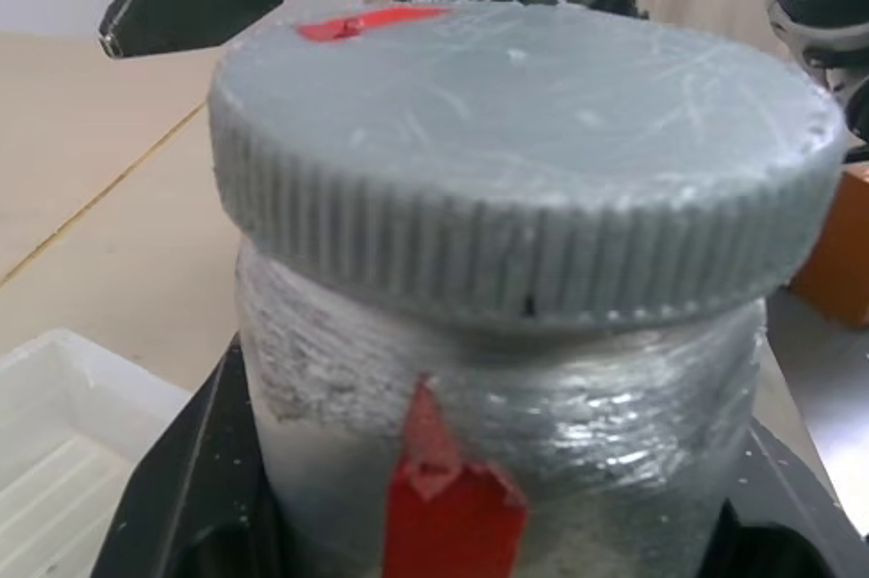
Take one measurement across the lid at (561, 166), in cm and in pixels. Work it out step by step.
True size ≈ 4.9 cm
Edge pixels: (214, 154), (835, 176)
Size in pixels = sqrt((835 - 214)^2 + (176 - 154)^2) = 621 px
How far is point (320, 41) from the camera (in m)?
0.06
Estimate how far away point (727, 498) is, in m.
0.06
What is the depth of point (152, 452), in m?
0.07
